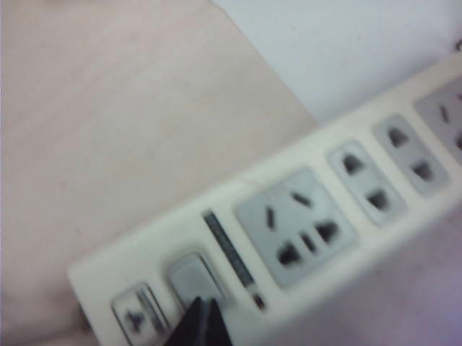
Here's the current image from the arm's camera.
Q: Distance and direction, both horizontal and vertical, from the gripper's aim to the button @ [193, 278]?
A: Adjust 4 mm to the left and 4 mm up.
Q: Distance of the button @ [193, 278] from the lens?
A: 99 mm.
